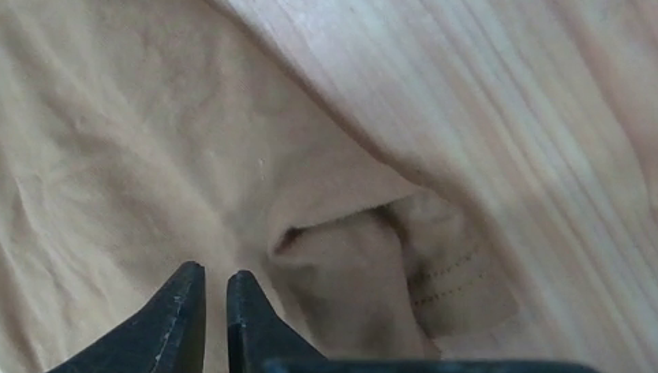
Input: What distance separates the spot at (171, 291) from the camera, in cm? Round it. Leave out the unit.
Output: 12
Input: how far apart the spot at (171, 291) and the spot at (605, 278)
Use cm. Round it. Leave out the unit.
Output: 9
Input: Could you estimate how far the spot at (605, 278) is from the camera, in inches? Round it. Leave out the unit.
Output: 5
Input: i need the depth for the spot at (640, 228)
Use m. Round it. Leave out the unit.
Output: 0.12
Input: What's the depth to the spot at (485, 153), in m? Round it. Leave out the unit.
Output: 0.13
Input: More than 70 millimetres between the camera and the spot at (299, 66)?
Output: yes
